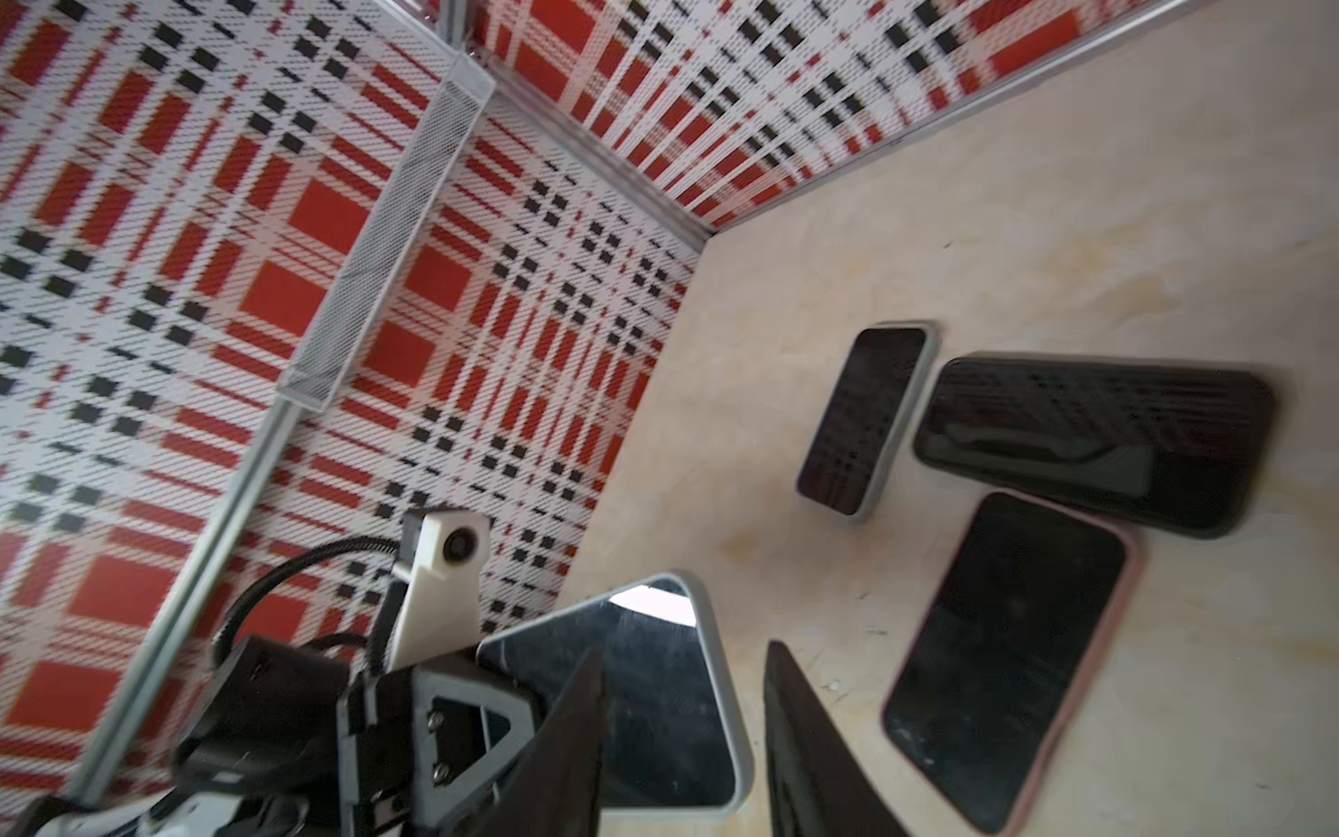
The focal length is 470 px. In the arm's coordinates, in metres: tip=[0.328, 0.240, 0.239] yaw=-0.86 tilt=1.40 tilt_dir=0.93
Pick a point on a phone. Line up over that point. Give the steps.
Phone: pixel (1039, 582)
Going straight down, the gripper lands at: (1108, 809)
Error right in the image: about 0.023 m, after correcting for the viewing angle (in raw pixels, the point is left of the landing spot)
Error up in the image: about 0.080 m
Image right, in the arm's axes = (cos(yaw), sin(yaw)) = (cos(-0.86), sin(-0.86)) = (0.652, -0.758)
Image up, in the arm's axes = (-sin(yaw), cos(yaw)) = (0.758, 0.652)
Move = error right * image right + error up * image up = 0.023 * (0.652, -0.758) + 0.080 * (0.758, 0.652) = (0.076, 0.035) m
Goal = tip + move = (0.328, 0.240) + (0.076, 0.035) = (0.404, 0.275) m
Length of the move = sqrt(0.076^2 + 0.035^2) = 0.084 m
Already lined up (within 0.02 m)? 0.084 >= 0.02, so no
